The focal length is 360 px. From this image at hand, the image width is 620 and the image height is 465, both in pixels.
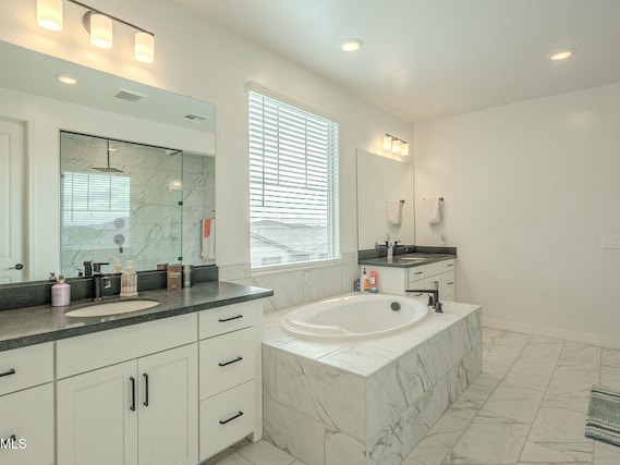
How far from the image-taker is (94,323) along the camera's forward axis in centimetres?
129

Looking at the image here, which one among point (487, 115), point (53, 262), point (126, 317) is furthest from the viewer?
point (487, 115)

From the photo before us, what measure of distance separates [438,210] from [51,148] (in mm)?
3985

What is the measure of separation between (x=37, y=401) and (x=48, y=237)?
2.54ft

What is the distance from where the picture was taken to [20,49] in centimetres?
155

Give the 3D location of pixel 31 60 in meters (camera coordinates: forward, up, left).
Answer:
(1.59, 0.79, 1.28)

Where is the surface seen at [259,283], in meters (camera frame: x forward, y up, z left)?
(2.65, -0.38, 0.38)

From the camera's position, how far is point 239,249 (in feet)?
8.21

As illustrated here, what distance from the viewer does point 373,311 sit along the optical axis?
122 inches

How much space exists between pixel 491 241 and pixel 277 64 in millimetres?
3080

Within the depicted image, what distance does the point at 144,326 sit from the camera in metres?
1.46

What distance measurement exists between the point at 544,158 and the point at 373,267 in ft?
7.12

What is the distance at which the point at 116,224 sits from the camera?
190 centimetres

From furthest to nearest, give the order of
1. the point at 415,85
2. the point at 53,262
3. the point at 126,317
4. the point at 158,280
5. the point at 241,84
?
the point at 415,85, the point at 241,84, the point at 158,280, the point at 53,262, the point at 126,317

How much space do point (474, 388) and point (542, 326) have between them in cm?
181

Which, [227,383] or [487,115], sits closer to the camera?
[227,383]

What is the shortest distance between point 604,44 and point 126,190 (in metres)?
3.52

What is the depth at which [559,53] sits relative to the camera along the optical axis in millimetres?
2906

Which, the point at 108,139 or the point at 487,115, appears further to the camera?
the point at 487,115

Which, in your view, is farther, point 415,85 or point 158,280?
point 415,85

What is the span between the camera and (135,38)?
185cm

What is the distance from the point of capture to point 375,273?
3583 mm

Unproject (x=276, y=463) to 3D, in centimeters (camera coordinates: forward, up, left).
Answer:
(180, -117, 17)
